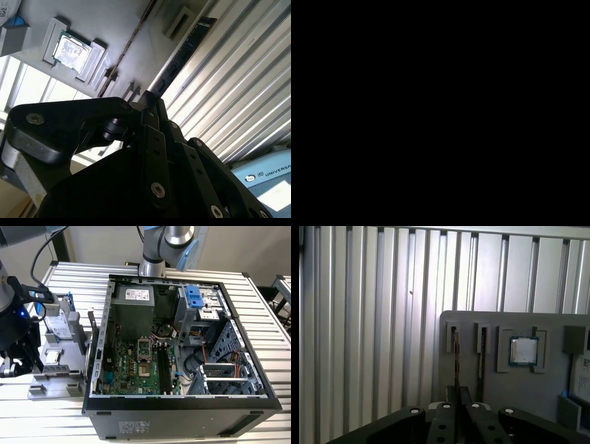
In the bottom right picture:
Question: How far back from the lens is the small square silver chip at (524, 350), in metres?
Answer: 0.241 m

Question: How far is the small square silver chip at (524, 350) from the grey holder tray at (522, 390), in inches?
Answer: 2.2 in

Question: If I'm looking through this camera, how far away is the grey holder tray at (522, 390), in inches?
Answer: 10.1 in

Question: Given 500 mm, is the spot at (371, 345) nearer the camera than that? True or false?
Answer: true

